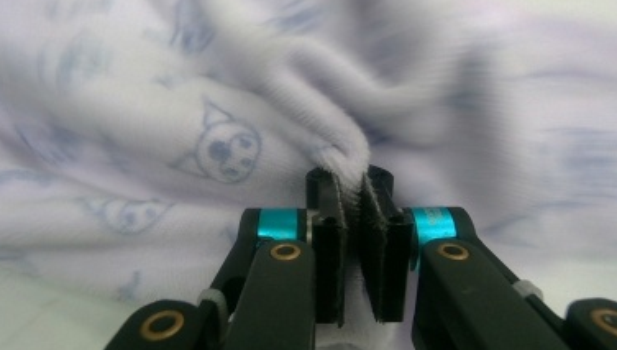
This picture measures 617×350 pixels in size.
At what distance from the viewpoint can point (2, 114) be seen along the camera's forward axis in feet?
0.490

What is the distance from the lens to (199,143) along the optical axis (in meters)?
0.119

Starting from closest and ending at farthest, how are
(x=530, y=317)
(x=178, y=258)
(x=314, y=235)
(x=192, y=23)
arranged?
(x=530, y=317) < (x=314, y=235) < (x=178, y=258) < (x=192, y=23)

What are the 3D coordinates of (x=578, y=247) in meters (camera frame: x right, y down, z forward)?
(0.097, 0.026, 0.126)

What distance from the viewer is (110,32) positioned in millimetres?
143

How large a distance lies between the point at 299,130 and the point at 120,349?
0.265 ft

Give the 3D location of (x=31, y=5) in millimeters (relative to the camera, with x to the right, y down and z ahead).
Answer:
(-116, -71, 151)

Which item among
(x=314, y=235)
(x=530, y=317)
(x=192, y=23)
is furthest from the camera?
(x=192, y=23)

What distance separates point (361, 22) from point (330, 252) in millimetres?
91

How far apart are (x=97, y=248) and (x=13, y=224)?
30 millimetres

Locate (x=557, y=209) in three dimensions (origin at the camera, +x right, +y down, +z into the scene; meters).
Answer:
(0.087, 0.012, 0.124)

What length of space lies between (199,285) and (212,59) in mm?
81

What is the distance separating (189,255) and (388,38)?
0.102m

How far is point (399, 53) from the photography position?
0.125m

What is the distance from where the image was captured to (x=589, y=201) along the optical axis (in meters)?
0.126

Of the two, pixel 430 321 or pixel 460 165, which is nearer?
pixel 430 321

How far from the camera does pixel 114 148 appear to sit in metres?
0.130

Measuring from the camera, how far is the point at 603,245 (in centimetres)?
12.7

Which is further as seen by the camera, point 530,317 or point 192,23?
point 192,23

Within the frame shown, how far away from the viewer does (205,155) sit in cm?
11.9

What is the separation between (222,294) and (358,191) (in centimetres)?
5.0

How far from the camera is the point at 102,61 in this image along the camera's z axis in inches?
5.36

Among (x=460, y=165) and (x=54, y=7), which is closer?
(x=460, y=165)
